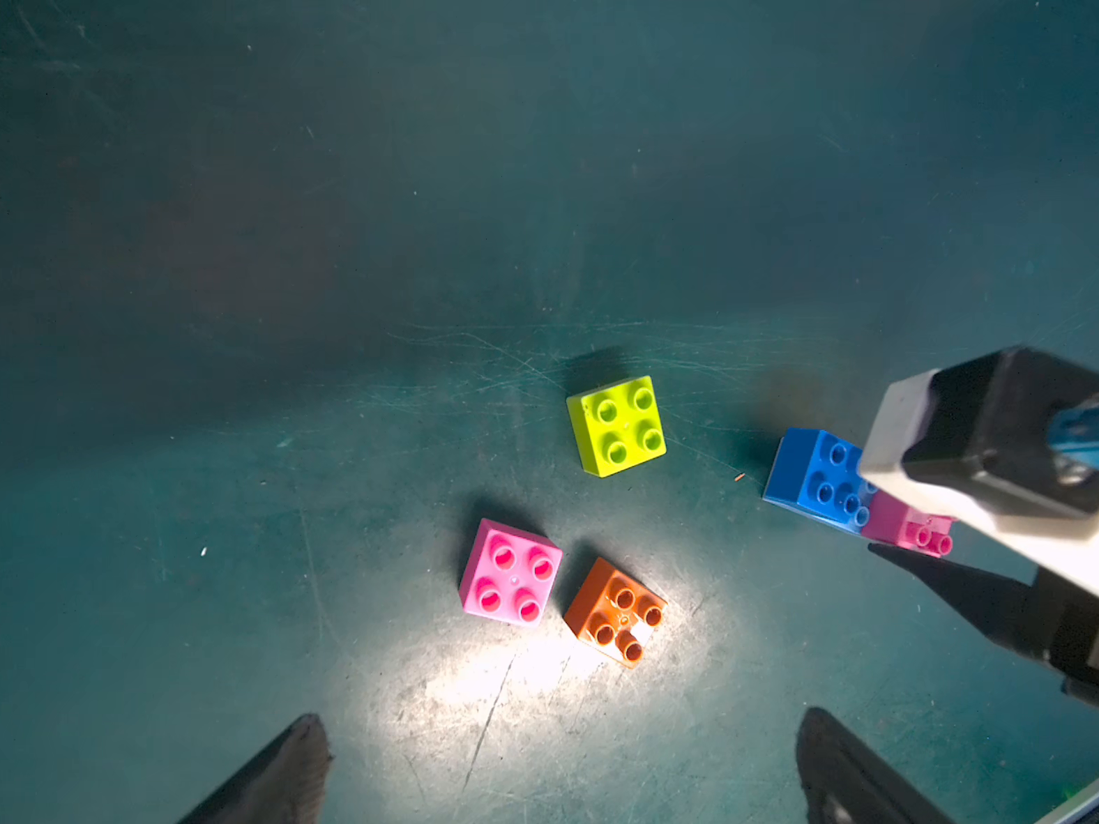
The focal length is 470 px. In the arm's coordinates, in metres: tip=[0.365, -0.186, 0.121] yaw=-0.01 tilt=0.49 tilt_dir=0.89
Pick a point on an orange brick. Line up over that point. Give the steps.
Orange brick: at (614, 611)
Where the gripper would land: (493, 553)
Gap right in the image ~ 0.050 m
Gap up in the image ~ -0.029 m
Image right, in the arm's axes = (cos(yaw), sin(yaw)) = (cos(-0.01), sin(-0.01)) = (1.000, -0.010)
Image up, in the arm's axes = (-sin(yaw), cos(yaw)) = (0.010, 1.000)
Move = gap right * image right + gap up * image up = 0.050 * (1.000, -0.010) + (-0.029) * (0.010, 1.000) = (0.050, -0.030) m
New position = tip + move = (0.365, -0.186) + (0.050, -0.030) = (0.415, -0.216) m
Length of the move = sqrt(0.050**2 + (-0.030)**2) = 0.058 m
Lined up before the move (within 0.02 m)? 0.058 >= 0.02, so no
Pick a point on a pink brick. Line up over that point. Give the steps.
Pink brick: at (512, 572)
Where the gripper would land: (493, 553)
Gap right in the image ~ 0.007 m
Gap up in the image ~ -0.009 m
Image right, in the arm's axes = (cos(yaw), sin(yaw)) = (cos(-0.01), sin(-0.01)) = (1.000, -0.010)
Image up, in the arm's axes = (-sin(yaw), cos(yaw)) = (0.010, 1.000)
Move = gap right * image right + gap up * image up = 0.007 * (1.000, -0.010) + (-0.009) * (0.010, 1.000) = (0.007, -0.009) m
New position = tip + move = (0.365, -0.186) + (0.007, -0.009) = (0.372, -0.195) m
Length of the move = sqrt(0.007**2 + (-0.009)**2) = 0.011 m
Lined up before the move (within 0.02 m)? 0.011 < 0.02, so yes
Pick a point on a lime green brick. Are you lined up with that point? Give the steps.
Lime green brick: at (616, 424)
Where the gripper would land: (493, 553)
Gap right in the image ~ 0.050 m
Gap up in the image ~ 0.043 m
Image right, in the arm's axes = (cos(yaw), sin(yaw)) = (cos(-0.01), sin(-0.01)) = (1.000, -0.010)
Image up, in the arm's axes = (-sin(yaw), cos(yaw)) = (0.010, 1.000)
Move = gap right * image right + gap up * image up = 0.050 * (1.000, -0.010) + 0.043 * (0.010, 1.000) = (0.050, 0.042) m
New position = tip + move = (0.365, -0.186) + (0.050, 0.042) = (0.415, -0.144) m
Length of the move = sqrt(0.050**2 + 0.042**2) = 0.065 m
Lined up (within 0.02 m)? 0.065 >= 0.02, so no
